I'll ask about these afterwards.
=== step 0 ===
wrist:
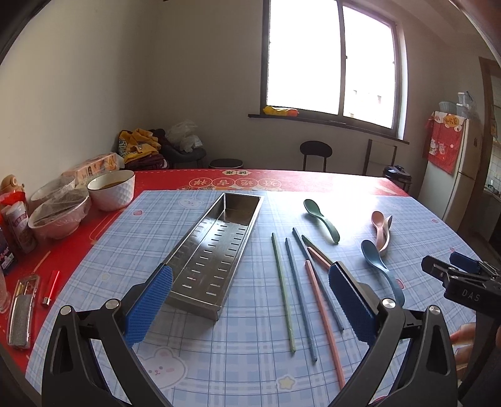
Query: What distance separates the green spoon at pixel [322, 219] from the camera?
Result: 38.3 centimetres
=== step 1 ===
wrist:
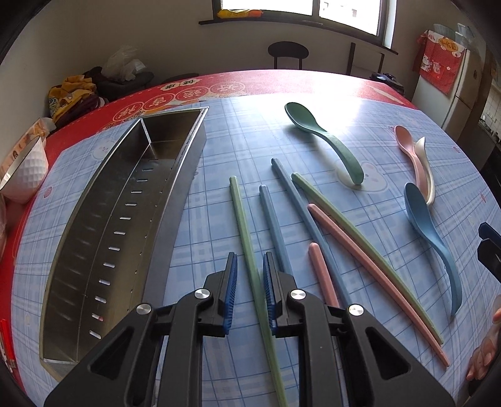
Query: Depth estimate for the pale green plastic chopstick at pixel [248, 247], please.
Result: 13.2 centimetres
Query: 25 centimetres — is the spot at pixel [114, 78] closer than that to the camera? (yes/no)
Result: no
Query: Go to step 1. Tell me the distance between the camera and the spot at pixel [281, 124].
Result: 23.8 centimetres
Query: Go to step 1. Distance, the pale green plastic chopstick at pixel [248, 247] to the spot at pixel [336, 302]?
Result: 7.2 centimetres
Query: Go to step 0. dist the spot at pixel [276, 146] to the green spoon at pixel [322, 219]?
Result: 109.9 centimetres
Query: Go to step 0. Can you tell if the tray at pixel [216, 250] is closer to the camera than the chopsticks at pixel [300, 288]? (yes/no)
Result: no
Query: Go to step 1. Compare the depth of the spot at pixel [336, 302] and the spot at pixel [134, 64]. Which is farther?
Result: the spot at pixel [134, 64]
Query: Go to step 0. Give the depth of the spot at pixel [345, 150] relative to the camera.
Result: 139.6 centimetres
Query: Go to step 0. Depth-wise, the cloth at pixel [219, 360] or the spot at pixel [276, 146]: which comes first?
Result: the cloth at pixel [219, 360]
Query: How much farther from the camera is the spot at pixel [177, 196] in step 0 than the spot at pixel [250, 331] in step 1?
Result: 39.3 centimetres
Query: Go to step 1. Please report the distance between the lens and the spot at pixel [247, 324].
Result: 10.6 centimetres
